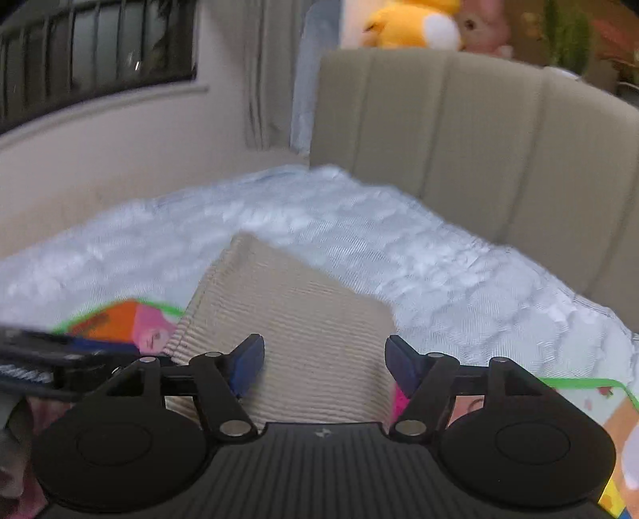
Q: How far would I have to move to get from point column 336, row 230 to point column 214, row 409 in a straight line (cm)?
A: About 36.2 cm.
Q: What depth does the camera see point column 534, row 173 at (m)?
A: About 0.364 m.
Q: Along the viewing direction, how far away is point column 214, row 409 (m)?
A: About 0.063 m.
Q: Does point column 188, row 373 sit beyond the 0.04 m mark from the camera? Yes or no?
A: Yes.
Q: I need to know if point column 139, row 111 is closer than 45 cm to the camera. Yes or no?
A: No.
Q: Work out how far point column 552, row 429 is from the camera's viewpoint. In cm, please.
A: About 4.5 cm.
